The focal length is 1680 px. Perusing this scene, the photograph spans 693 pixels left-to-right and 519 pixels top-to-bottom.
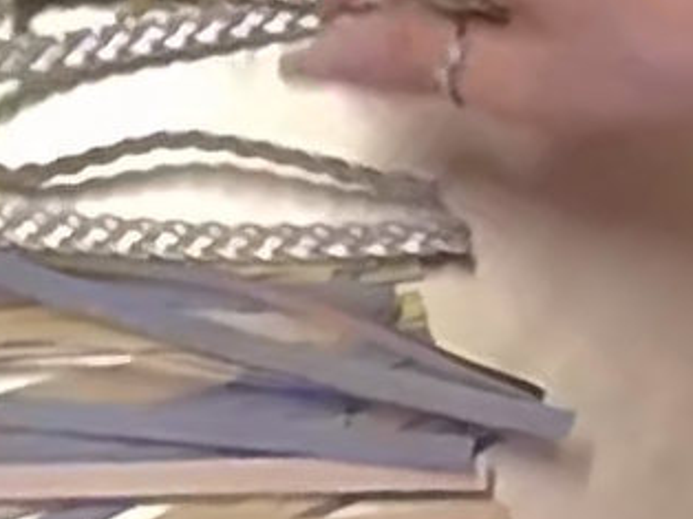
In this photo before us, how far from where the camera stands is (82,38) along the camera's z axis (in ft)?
1.531

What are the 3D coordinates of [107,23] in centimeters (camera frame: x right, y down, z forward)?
(-6.7, -6.6, 47.1)

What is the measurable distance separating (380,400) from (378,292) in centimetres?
3.1

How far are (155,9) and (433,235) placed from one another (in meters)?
0.104

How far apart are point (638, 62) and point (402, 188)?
0.084m

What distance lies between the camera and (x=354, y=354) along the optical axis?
42.3cm

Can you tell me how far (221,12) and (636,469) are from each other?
171 mm

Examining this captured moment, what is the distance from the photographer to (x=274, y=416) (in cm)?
42.0

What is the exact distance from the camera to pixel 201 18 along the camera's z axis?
0.473 m

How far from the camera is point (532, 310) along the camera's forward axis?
1.427 feet

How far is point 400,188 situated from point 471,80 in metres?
0.044

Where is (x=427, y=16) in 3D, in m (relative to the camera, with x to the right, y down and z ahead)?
(0.019, -0.059, 0.417)

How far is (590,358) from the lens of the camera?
1.406 ft

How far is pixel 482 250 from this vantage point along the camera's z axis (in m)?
0.441

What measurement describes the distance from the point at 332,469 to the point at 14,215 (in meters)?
0.114

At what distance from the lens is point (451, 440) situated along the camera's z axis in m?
0.414

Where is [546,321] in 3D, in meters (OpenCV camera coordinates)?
(0.051, 0.016, 0.433)

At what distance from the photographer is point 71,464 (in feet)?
1.369
